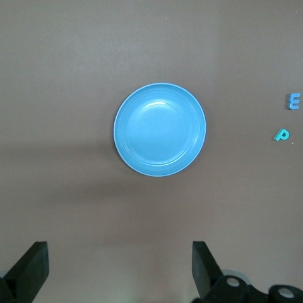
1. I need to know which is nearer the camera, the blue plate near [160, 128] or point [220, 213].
blue plate near [160, 128]
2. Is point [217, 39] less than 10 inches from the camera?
No
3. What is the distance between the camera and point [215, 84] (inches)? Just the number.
21.3
